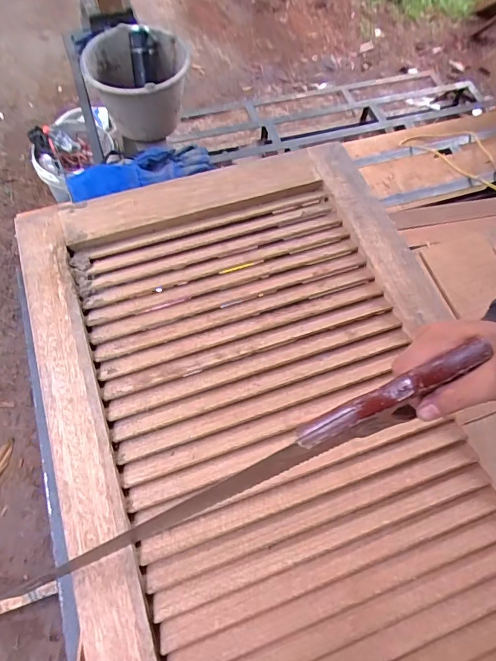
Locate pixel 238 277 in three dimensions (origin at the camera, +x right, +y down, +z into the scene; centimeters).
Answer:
(-1.3, -7.1, 57.7)

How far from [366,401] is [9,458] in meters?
1.543

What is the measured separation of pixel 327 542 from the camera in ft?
1.439

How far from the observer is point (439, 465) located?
477mm

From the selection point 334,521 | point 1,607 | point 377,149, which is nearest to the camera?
point 334,521

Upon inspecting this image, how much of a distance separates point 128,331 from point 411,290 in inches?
14.51

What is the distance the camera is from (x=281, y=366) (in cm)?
52.3

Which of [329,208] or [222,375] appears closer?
[222,375]

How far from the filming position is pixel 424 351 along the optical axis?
0.340 meters

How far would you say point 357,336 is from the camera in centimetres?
54.2

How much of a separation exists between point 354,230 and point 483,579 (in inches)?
17.10

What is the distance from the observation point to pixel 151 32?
45.49 inches

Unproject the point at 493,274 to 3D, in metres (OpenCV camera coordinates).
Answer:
(0.647, -0.148, 1.128)

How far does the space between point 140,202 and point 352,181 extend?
31.3 centimetres

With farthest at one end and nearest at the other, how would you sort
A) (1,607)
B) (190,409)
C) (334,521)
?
(1,607) > (190,409) > (334,521)

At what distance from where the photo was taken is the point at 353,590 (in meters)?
0.421

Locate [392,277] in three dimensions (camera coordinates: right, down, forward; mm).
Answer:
(192, -70, 571)

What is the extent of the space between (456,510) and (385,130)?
72.59 inches

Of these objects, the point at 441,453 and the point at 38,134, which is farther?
the point at 38,134

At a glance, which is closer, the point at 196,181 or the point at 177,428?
the point at 177,428

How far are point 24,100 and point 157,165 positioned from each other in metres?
1.465

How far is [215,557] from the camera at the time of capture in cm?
43.0

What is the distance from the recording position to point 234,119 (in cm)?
209.9
